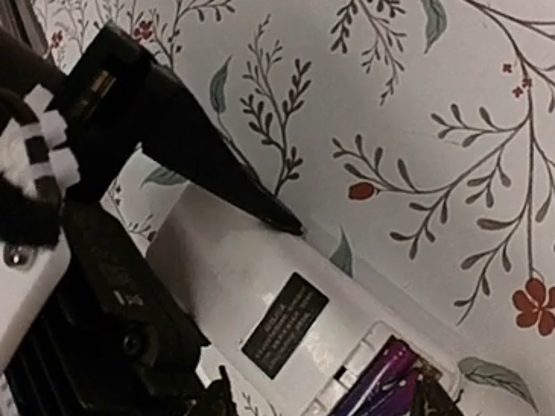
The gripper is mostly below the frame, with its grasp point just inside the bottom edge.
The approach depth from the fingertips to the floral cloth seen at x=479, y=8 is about 14 cm.
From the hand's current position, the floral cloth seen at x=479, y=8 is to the right.
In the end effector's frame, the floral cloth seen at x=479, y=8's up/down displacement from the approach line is 5 cm up.
